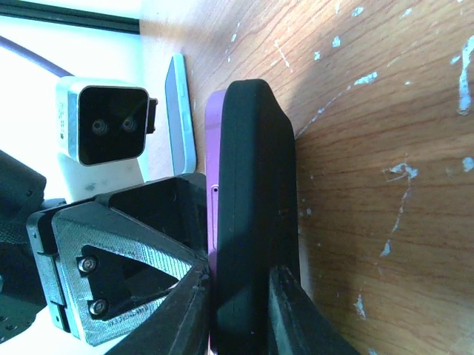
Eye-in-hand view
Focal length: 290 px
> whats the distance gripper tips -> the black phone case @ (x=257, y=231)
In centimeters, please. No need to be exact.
about 2 cm
